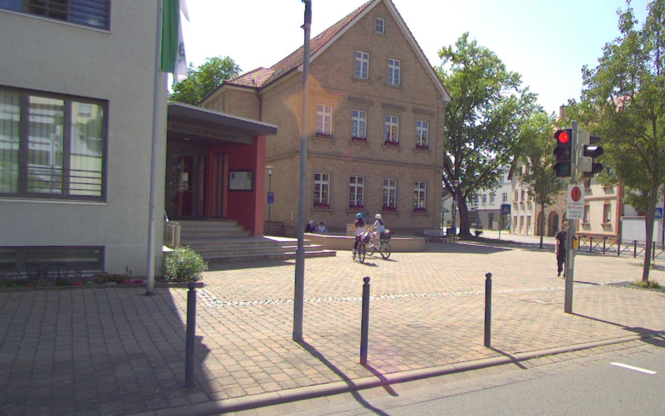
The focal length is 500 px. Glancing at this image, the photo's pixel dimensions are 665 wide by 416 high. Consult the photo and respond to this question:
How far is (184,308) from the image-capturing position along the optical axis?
7.50 m

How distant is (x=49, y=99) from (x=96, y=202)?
2.11 meters

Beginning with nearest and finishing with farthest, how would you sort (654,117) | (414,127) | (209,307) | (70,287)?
(209,307)
(70,287)
(654,117)
(414,127)

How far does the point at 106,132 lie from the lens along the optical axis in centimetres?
1021

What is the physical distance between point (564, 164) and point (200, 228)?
38.9ft

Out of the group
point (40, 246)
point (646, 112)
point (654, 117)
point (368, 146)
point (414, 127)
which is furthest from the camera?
point (414, 127)

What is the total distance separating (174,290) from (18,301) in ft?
7.16

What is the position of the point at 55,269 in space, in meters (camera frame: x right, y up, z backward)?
(-4.85, -1.05, -9.08)

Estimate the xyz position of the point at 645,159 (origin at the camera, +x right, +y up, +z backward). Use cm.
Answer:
(829, 123, -1269)

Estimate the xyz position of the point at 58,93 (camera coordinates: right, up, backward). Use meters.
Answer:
(-5.20, 2.09, -9.98)

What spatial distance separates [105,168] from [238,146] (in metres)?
8.30

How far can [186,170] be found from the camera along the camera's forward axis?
20464mm

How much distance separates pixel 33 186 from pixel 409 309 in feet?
24.6

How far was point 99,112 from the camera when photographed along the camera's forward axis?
10.4 m

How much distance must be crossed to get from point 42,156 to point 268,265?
5449 millimetres

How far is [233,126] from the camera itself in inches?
674

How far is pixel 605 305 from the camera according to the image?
8.86 m

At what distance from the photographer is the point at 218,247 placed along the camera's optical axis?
14.0 meters

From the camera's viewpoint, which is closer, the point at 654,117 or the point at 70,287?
the point at 70,287

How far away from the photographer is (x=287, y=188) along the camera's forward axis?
102 feet

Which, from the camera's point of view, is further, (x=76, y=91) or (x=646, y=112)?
(x=646, y=112)

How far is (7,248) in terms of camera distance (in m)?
9.95

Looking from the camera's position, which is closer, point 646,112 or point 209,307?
point 209,307
